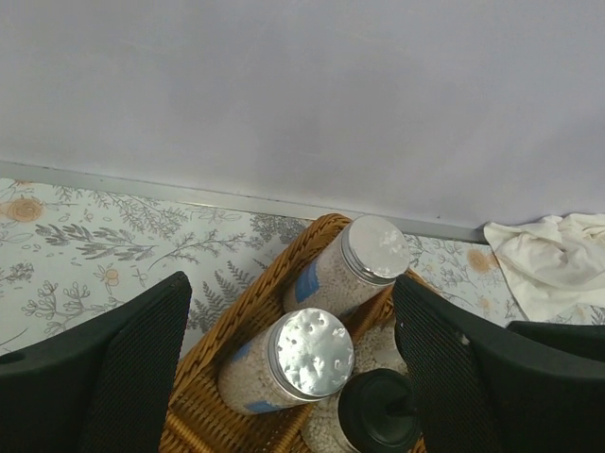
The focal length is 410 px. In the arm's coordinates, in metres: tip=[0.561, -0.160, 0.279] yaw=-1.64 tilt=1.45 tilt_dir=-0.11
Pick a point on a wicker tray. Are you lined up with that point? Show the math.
Wicker tray: at (267, 428)
Going straight down, the gripper lands at: (179, 402)
Error right in the picture ≈ 0.081 m
Error up in the picture ≈ -0.017 m
Picture right, in the arm's axes = (cos(yaw), sin(yaw)) = (cos(-1.64), sin(-1.64)) = (-0.069, -0.998)
Picture up, in the arm's axes = (-sin(yaw), cos(yaw)) = (0.998, -0.069)
Move = error right × picture right + error up × picture up = 0.081 × (-0.069, -0.998) + (-0.017) × (0.998, -0.069) = (-0.023, -0.080) m
New position = tip + move = (0.561, -0.160) + (-0.023, -0.080) = (0.538, -0.240) m
Distance to move = √((-0.023)² + (-0.080)²) = 0.083 m
Lined up (within 0.02 m)? 0.083 ≥ 0.02, so no
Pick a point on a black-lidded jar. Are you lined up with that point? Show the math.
Black-lidded jar: at (365, 422)
Going straight down, the gripper lands at: (179, 402)
Error right in the picture ≈ 0.118 m
Error up in the picture ≈ -0.023 m
Picture right, in the arm's axes = (cos(yaw), sin(yaw)) = (cos(-1.64), sin(-1.64)) = (-0.069, -0.998)
Picture up, in the arm's axes = (-sin(yaw), cos(yaw)) = (0.998, -0.069)
Move = error right × picture right + error up × picture up = 0.118 × (-0.069, -0.998) + (-0.023) × (0.998, -0.069) = (-0.031, -0.116) m
New position = tip + move = (0.561, -0.160) + (-0.031, -0.116) = (0.530, -0.276) m
Distance to move = √((-0.031)² + (-0.116)²) = 0.120 m
Lined up (within 0.02 m)? 0.120 ≥ 0.02, so no
